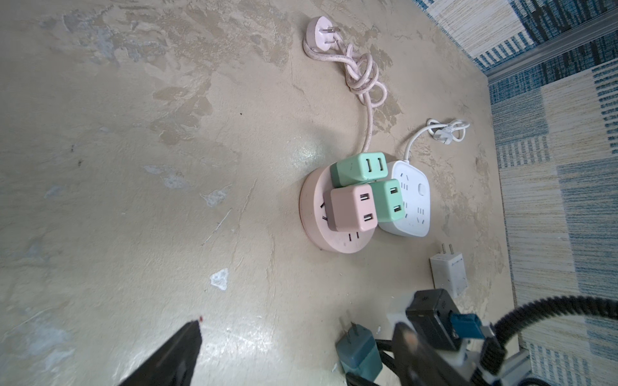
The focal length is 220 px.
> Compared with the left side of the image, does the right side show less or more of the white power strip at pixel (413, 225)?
more
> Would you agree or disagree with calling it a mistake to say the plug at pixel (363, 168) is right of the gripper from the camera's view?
disagree
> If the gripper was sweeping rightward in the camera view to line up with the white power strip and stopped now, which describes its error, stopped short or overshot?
stopped short
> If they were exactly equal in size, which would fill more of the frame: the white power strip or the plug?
the plug
